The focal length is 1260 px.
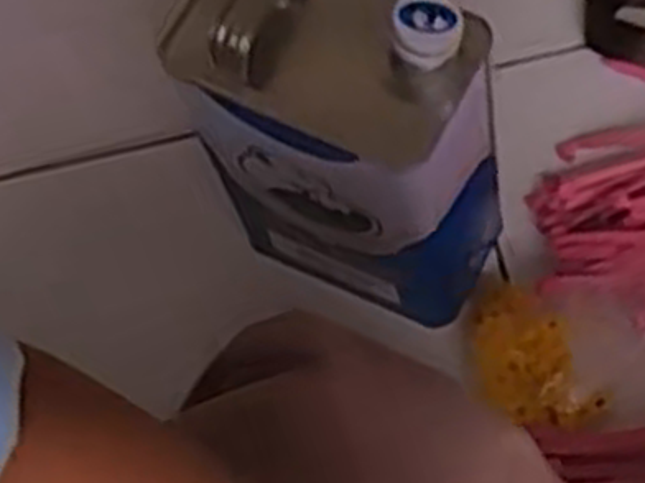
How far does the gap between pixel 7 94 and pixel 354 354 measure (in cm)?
87.8

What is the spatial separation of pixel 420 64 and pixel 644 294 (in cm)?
24.0

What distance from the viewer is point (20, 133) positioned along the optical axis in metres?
1.262

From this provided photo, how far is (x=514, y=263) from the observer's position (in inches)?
34.23

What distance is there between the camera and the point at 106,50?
1233mm

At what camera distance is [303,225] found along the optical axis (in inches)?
31.80

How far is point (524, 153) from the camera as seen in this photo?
90.9 centimetres

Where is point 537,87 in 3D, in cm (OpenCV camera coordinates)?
(15.7, -11.2, 92.3)

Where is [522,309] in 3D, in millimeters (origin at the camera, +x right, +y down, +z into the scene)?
(133, 45, 837)

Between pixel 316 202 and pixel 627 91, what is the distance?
0.272 m

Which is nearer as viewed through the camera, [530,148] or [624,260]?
[624,260]

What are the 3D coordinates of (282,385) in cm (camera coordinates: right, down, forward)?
(-1.5, 5.2, 46.1)

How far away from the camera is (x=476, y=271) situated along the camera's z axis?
883 mm

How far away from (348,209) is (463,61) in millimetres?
125

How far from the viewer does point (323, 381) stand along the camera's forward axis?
454mm

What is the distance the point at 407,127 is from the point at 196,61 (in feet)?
0.414

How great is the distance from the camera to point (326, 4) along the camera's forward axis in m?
0.730

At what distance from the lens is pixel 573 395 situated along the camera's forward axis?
2.650 ft

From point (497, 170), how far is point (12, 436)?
24.55 inches
